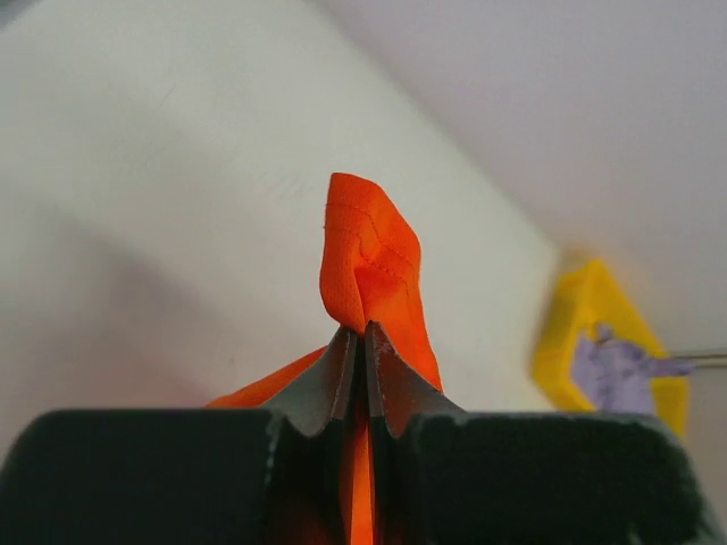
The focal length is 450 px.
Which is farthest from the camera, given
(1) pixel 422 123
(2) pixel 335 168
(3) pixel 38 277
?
(1) pixel 422 123

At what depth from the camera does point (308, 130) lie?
19.92 inches

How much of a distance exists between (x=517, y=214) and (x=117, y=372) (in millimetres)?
603

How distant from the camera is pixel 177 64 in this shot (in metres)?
0.429

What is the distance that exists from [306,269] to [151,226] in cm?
15.3

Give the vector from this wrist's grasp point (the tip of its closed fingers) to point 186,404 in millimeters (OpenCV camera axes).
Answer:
(-150, 89, 226)

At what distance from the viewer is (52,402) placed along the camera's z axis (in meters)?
0.323

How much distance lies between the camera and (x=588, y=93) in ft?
1.708

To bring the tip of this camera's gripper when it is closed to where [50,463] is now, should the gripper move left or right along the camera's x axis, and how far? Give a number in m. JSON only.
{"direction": "left", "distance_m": 0.021}

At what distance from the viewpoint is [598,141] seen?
571 mm

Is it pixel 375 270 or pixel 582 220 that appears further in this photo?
pixel 582 220

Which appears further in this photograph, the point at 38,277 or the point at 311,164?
the point at 311,164

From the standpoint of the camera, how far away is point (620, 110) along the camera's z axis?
52.4cm

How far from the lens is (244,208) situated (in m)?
0.441

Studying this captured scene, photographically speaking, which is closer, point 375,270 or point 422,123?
point 375,270

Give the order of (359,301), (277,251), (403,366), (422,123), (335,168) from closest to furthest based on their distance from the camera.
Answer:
(403,366)
(359,301)
(277,251)
(335,168)
(422,123)

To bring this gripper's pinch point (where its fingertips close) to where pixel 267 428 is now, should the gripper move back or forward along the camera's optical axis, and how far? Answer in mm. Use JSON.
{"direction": "back", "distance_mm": 117}

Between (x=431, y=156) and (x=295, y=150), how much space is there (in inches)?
8.53

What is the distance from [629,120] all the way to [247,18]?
0.461 m

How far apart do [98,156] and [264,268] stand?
0.170 m

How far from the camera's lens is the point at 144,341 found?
0.366 meters

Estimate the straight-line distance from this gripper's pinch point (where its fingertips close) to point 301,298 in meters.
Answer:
0.317

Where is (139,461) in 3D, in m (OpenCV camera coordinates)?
(-0.016, 0.013, 0.031)

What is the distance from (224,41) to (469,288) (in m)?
0.421

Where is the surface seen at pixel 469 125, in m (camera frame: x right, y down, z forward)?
(0.146, -0.218, 0.627)

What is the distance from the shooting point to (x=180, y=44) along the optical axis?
434 millimetres

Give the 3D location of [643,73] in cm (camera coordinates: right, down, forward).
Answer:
(30.2, -22.5, 48.0)
